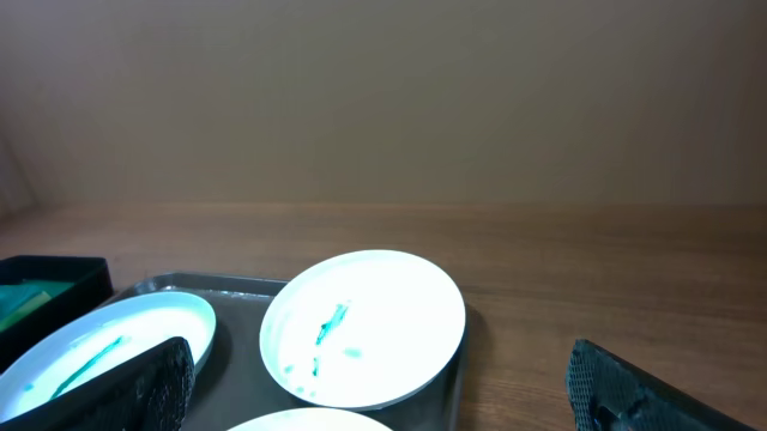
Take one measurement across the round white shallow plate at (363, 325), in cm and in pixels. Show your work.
Actual span ≈ 17.6 cm
Opposite edges: (266, 365), (460, 295)
Apparent span = √((460 − 266)² + (365 − 295)²) = 206 px
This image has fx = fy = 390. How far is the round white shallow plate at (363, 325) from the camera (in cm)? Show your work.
Depth = focal length × actual span ÷ apparent span = 390 × 17.6 ÷ 206 = 33.3 cm
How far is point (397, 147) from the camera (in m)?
0.61
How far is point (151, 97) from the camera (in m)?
0.68
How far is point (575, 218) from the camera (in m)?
0.54
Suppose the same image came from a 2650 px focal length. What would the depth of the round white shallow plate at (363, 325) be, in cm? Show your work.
Depth = focal length × actual span ÷ apparent span = 2650 × 17.6 ÷ 206 = 226.4 cm
